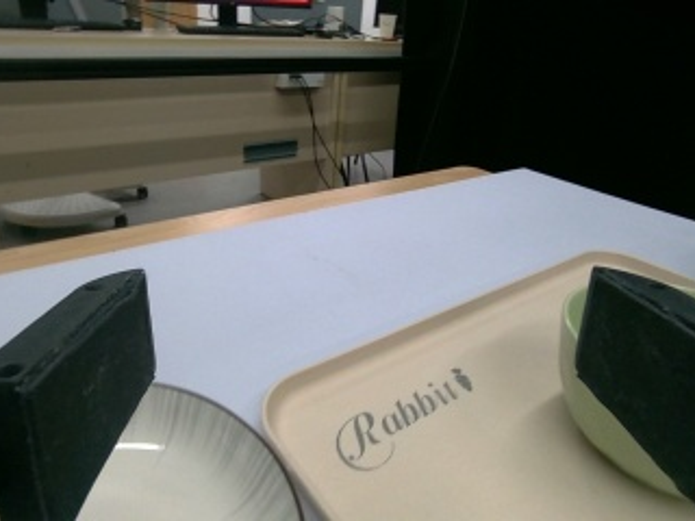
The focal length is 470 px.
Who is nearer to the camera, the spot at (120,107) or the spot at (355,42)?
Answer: The spot at (120,107)
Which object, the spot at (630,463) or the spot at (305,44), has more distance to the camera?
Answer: The spot at (305,44)
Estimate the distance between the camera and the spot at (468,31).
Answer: Approx. 48.2 in
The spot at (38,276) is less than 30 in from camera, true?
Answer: Yes
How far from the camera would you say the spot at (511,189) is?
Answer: Approx. 25.1 in
